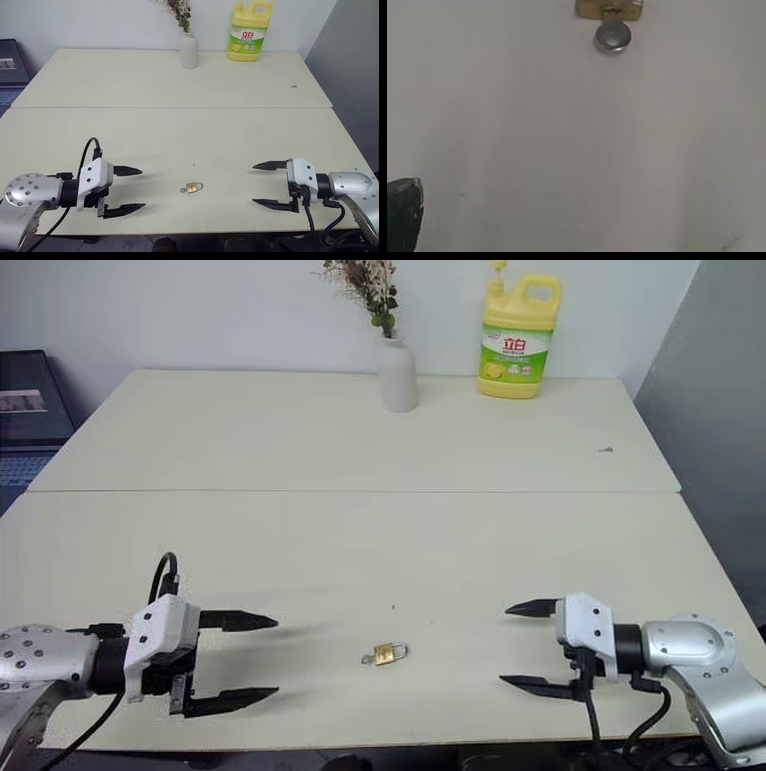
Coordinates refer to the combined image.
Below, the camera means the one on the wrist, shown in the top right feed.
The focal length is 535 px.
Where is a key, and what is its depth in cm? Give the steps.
Position in the image: (612, 38)
Edges: (598, 26), (627, 45)
Size in pixels = √((627 - 598)² + (45 - 26)²) = 35 px
Actual size ≈ 1.2 cm
Distance = focal length · actual size / size in pixels = 535 · 1.2 / 35 = 18.3 cm
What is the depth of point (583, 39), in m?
0.185
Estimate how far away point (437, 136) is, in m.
0.167
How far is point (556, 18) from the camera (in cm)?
18.9
